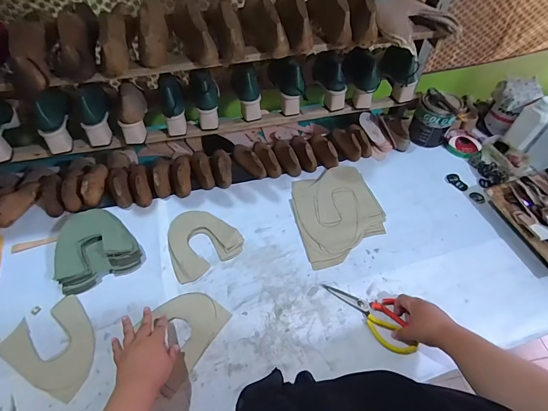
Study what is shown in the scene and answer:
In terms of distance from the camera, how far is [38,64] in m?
0.645

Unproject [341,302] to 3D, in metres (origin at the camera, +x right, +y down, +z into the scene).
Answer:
(0.147, 0.211, 0.713)

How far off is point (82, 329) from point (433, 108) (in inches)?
39.76

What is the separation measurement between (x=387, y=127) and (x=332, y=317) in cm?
59.5

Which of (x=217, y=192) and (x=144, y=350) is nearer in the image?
(x=144, y=350)

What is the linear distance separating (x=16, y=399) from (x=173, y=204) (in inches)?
19.20

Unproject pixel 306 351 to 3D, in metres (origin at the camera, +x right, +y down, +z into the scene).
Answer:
(0.064, 0.289, 0.653)

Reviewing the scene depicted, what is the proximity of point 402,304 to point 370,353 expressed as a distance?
0.388 ft

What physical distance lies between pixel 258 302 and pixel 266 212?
0.782ft

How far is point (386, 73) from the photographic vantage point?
967 millimetres

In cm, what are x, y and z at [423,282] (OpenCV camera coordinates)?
(33.9, 17.5, 74.9)

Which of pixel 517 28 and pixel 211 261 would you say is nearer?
pixel 211 261

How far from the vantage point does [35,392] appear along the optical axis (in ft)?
2.007

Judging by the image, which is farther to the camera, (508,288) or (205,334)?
(508,288)

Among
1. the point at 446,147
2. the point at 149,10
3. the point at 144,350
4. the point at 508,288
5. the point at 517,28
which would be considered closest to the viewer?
the point at 144,350

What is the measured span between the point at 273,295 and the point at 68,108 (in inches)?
26.98

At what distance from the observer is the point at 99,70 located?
68.4 cm

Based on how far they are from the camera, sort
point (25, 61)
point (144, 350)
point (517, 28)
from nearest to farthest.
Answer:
point (144, 350)
point (25, 61)
point (517, 28)

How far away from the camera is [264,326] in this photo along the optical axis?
2.237 feet

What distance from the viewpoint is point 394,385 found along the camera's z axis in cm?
30.1

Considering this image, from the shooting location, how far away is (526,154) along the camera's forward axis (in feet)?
3.012

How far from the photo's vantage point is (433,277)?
75.3 cm

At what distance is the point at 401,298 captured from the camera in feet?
2.227
